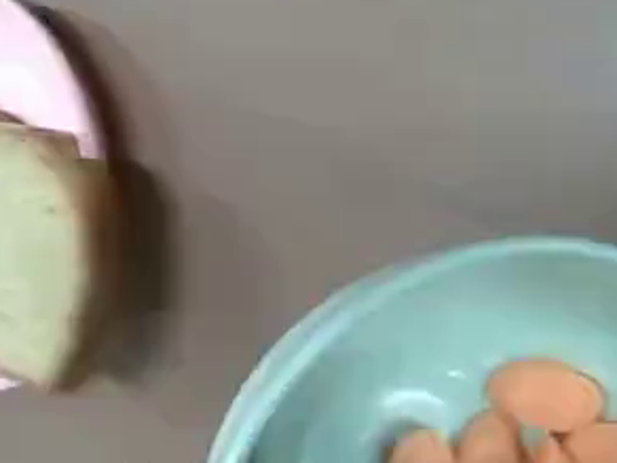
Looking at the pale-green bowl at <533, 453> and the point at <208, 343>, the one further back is the point at <208, 343>.
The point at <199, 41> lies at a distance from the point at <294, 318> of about 121 millimeters.
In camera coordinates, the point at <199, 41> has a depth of 340 millimeters.
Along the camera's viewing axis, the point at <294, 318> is 328 millimeters out.
